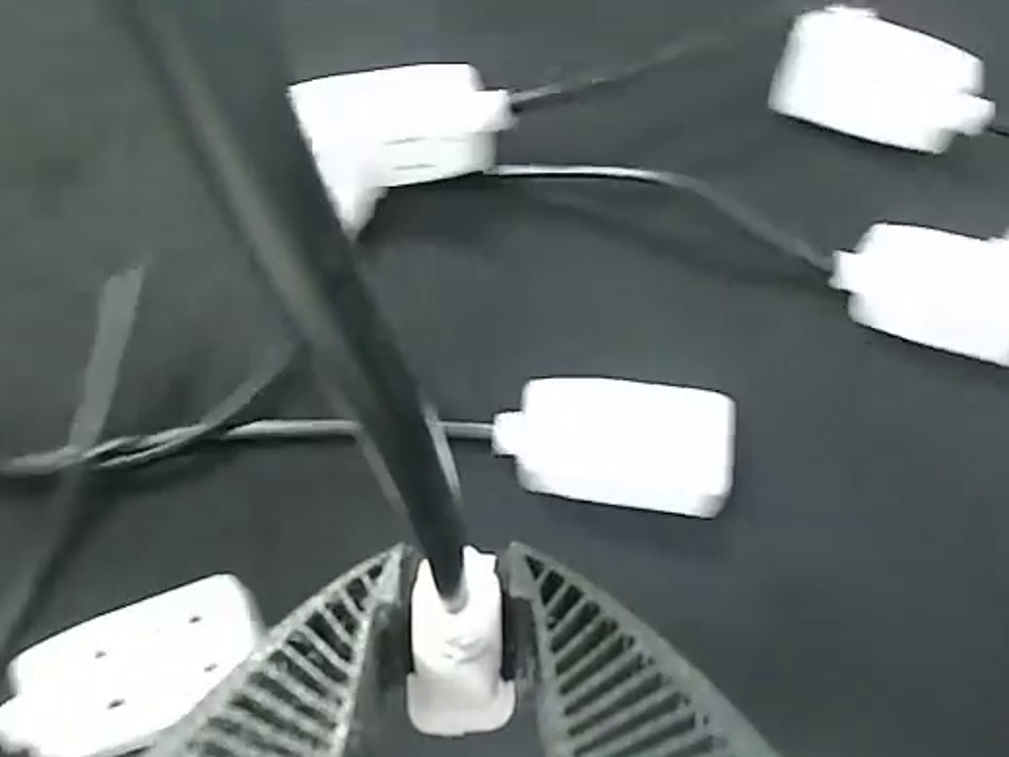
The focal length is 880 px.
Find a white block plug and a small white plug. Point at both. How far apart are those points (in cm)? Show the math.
White block plug: at (616, 445), depth ≈ 22.6 cm
Small white plug: at (453, 670), depth ≈ 12.2 cm
Offset in the image plane ≈ 4.7 cm
Depth offset = 22.6 − 12.2 = 10.4 cm
Total distance = √(offset in the image plane² + depth offset²) = √(4.7² + 10.4²) = 11.4 cm
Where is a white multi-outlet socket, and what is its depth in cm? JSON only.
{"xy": [125, 670], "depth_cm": 20.0}
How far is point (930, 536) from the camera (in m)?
0.24
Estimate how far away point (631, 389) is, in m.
0.23
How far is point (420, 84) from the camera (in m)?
0.25
